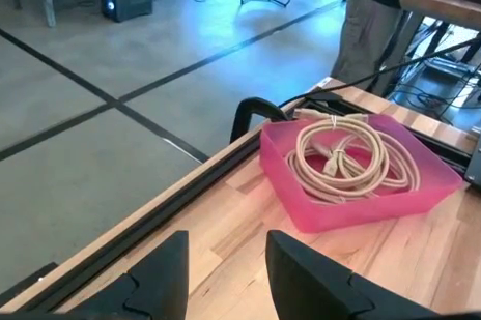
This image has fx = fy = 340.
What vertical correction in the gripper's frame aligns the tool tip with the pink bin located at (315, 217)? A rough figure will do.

Down by 13 centimetres

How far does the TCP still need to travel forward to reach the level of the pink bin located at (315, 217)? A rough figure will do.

About 32 centimetres

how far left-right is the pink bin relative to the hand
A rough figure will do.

Right by 15 centimetres

